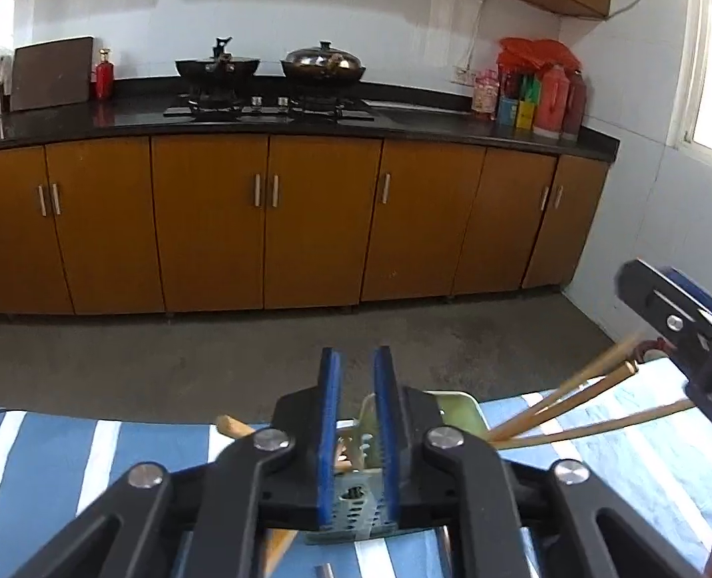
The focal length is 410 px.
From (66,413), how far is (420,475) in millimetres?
1379

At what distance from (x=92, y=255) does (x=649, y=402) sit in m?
1.59

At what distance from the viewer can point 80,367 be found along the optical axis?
1185mm

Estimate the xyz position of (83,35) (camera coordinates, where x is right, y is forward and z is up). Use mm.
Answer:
(-1180, 1210, 1061)

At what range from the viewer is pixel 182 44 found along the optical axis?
54.47 inches

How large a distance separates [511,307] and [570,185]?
2.108 ft

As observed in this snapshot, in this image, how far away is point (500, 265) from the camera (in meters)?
1.75

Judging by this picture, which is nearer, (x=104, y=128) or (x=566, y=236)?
(x=104, y=128)

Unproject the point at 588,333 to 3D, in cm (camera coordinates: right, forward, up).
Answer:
(111.4, 173.6, -23.2)

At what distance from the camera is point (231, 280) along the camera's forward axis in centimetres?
144.0

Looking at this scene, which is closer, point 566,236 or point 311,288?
point 311,288

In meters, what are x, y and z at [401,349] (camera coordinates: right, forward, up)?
(0.171, 1.537, -0.229)

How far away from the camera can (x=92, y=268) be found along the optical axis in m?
1.25

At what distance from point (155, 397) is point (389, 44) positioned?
67.91 inches

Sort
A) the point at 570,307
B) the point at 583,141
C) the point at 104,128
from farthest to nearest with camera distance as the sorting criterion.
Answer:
the point at 570,307, the point at 583,141, the point at 104,128

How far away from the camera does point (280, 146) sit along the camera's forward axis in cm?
121.9

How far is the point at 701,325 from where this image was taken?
0.378 ft

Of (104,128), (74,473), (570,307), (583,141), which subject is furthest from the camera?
(570,307)

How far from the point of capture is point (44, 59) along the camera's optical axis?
1.15 m

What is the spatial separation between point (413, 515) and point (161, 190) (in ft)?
4.37

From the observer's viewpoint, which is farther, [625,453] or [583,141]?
[583,141]

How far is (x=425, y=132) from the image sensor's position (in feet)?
4.36

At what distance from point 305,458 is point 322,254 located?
1.43m
